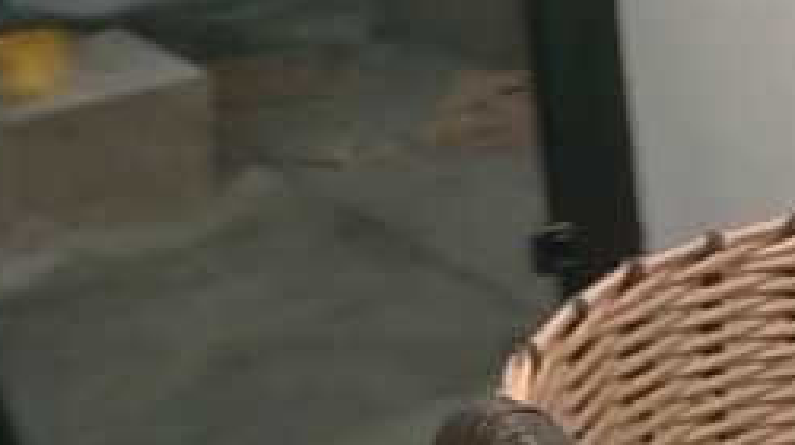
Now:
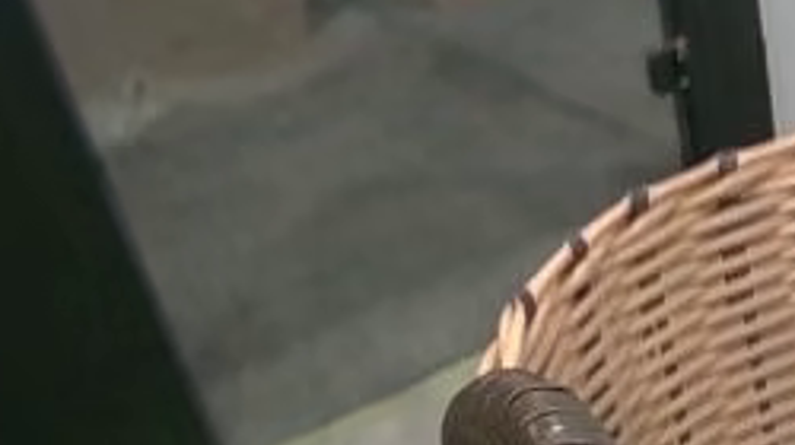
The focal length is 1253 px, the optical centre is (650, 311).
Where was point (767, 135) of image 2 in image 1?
hidden
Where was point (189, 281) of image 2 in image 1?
[62, 444]
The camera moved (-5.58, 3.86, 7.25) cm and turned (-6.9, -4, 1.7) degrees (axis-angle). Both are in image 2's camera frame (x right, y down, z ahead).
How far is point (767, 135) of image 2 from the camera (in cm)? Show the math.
Same point in image 1: hidden, so can't triangulate
Depth ≈ 218.6 cm
